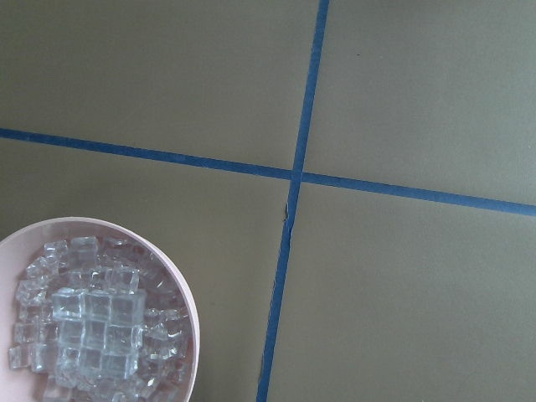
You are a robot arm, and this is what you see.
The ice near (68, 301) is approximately 2.7 cm in width.
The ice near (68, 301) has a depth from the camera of 33.7 cm.
